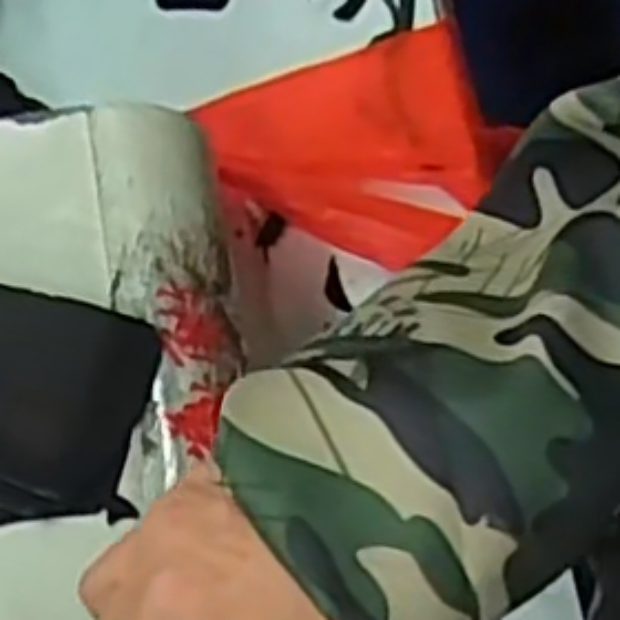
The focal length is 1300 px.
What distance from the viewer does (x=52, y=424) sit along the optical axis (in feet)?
1.454

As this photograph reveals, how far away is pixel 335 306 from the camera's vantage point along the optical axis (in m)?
0.628

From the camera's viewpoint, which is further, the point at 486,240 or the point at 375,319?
the point at 486,240

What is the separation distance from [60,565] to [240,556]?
0.105 meters

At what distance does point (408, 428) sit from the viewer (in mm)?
357

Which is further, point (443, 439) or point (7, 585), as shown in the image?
point (7, 585)

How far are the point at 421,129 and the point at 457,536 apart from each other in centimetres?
33.2

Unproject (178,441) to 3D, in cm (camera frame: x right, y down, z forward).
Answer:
(-4.6, 4.6, 45.5)

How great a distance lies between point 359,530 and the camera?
34.9 centimetres

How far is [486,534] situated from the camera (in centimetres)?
35.1

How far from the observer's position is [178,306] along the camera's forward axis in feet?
1.553

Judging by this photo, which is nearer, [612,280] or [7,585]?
[612,280]

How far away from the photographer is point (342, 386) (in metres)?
0.371

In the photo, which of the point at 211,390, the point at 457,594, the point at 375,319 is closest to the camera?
the point at 457,594

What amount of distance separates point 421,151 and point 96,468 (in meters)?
0.269

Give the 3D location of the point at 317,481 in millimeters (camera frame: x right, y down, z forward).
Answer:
(2, 47, 355)

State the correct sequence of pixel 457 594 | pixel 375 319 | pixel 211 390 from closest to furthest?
pixel 457 594
pixel 375 319
pixel 211 390

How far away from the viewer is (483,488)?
0.349m

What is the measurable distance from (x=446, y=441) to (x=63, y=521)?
0.155m

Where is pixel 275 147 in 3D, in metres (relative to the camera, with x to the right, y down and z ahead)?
(-0.016, -0.074, 0.608)

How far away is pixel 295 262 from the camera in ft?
2.063

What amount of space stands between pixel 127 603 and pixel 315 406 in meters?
0.077

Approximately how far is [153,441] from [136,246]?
73mm
